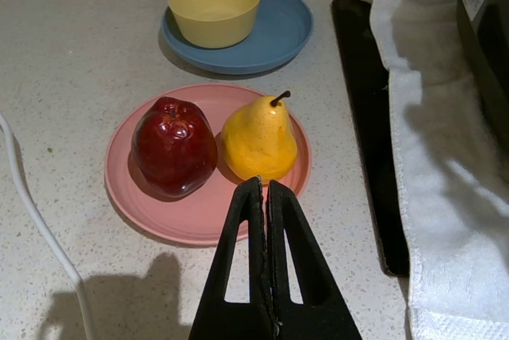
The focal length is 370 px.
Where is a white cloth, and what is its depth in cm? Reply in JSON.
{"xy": [495, 239], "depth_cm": 33.0}
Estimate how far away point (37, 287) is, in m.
0.321
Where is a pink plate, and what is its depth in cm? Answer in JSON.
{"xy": [186, 220], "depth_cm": 35.0}
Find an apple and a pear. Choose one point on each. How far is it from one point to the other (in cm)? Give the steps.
Apple: pixel (173, 140), depth ≈ 29.9 cm
Pear: pixel (257, 134), depth ≈ 31.6 cm
Difference across the image ≈ 6.9 cm
Depth difference = 31.6 - 29.9 = 1.7 cm
Total distance = √(difference across the image² + depth difference²) = √(6.9² + 1.7²) = 7.1 cm
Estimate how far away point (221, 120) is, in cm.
42.2
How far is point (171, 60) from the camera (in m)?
0.494
